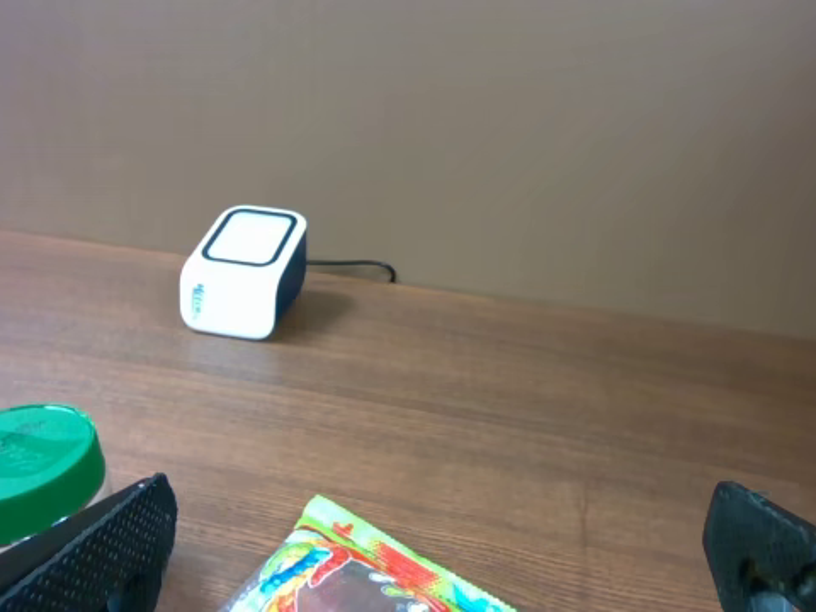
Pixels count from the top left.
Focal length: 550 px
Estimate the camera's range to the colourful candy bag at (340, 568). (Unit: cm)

25.0 cm

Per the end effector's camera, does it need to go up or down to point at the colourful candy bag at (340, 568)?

down

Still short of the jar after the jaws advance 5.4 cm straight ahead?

yes

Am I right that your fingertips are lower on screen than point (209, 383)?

yes

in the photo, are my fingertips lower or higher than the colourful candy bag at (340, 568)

higher

